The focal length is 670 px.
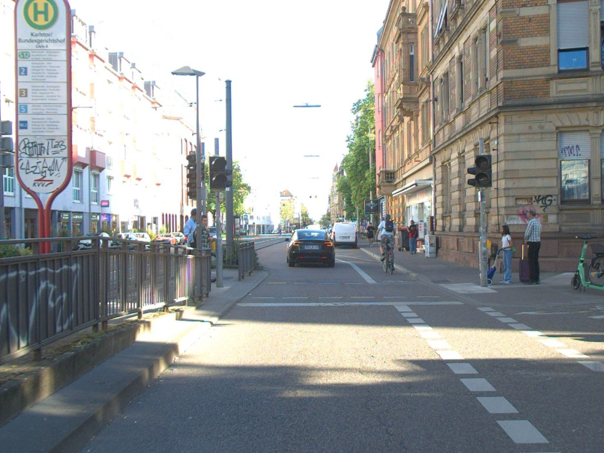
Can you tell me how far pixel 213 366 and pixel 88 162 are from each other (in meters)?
50.9

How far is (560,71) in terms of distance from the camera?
1927 centimetres

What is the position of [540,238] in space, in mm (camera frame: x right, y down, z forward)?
(5890, 291, 16130)

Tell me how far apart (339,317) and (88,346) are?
5.22 metres

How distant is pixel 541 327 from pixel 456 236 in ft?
57.0

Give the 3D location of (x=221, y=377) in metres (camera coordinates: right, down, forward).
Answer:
(-0.80, 1.43, 6.71)

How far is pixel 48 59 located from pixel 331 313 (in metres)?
6.15

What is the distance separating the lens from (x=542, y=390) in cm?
591

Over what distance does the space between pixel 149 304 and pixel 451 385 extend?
4.44 m

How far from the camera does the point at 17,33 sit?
6639 millimetres

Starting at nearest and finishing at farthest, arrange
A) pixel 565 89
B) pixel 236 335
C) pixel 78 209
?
pixel 236 335, pixel 565 89, pixel 78 209

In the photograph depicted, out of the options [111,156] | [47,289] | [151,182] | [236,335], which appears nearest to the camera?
[47,289]

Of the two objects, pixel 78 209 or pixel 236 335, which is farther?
pixel 78 209

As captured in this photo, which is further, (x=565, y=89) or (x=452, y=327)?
(x=565, y=89)

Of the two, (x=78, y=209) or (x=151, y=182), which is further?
(x=151, y=182)

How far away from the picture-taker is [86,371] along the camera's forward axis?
20.0 feet

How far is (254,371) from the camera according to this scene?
23.0 ft

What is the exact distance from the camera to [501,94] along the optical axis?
65.4 ft

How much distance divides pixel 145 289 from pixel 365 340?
115 inches

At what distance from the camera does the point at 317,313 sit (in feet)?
36.5

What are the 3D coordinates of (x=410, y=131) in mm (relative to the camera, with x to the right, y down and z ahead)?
(6523, -5438, 39603)

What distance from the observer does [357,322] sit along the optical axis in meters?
10.2

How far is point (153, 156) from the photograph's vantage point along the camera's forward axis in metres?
78.0
